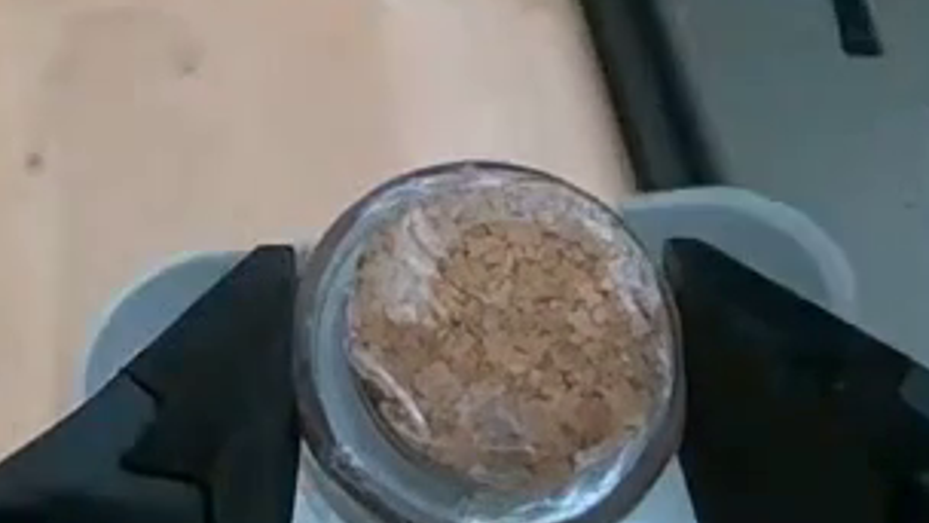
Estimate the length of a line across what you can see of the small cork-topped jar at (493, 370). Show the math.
True size ≈ 3.4 cm
Edges: (297, 370), (679, 370)
Size in pixels = 679 − 297 = 382 px
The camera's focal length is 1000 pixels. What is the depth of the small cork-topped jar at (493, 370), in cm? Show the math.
Depth = focal length × true size / size in pixels = 1000 × 3.4 / 382 = 8.9 cm
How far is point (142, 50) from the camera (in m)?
0.303
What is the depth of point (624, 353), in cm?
8.7
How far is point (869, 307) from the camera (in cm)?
119.3
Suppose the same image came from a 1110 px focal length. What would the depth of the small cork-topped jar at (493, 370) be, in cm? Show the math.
Depth = focal length × true size / size in pixels = 1110 × 3.4 / 382 = 9.9 cm
